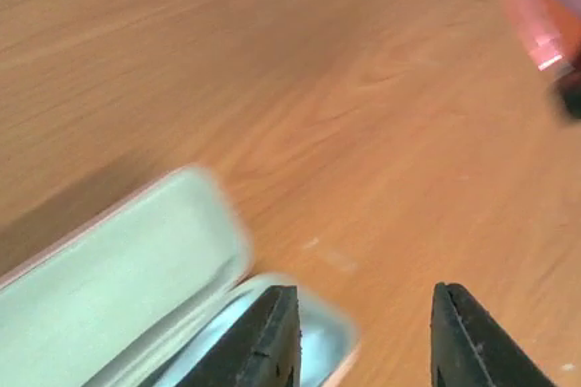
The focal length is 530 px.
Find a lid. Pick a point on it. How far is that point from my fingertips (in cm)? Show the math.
Where the fingertips would meet: at (364, 318), depth ≈ 9.5 cm
Lid: at (163, 257), depth ≈ 26.1 cm
Forward = object depth - fingertip depth = 26.1 - 9.5 = 16.6 cm
Right of the fingertips ≈ -9.8 cm
Down from the fingertips ≈ 3.1 cm
Total distance = √(forward² + right² + down²) = √(16.6² + (-9.8)² + 3.1²) = 19.5 cm
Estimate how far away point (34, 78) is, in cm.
31.1
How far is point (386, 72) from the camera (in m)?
0.442
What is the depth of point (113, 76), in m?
0.334
